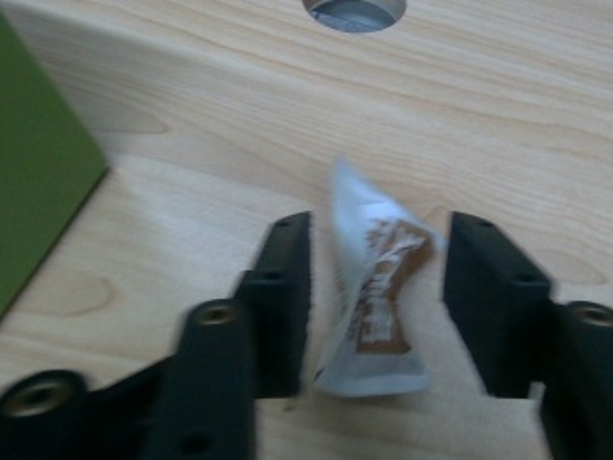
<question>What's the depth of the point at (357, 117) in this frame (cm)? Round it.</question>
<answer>roughly 16 centimetres</answer>
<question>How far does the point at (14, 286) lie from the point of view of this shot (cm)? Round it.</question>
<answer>roughly 13 centimetres</answer>
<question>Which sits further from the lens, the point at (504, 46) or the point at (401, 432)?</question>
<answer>the point at (504, 46)</answer>
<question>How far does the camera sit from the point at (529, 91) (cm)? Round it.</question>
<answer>roughly 17 centimetres</answer>
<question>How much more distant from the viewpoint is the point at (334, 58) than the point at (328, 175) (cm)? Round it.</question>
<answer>roughly 3 centimetres</answer>
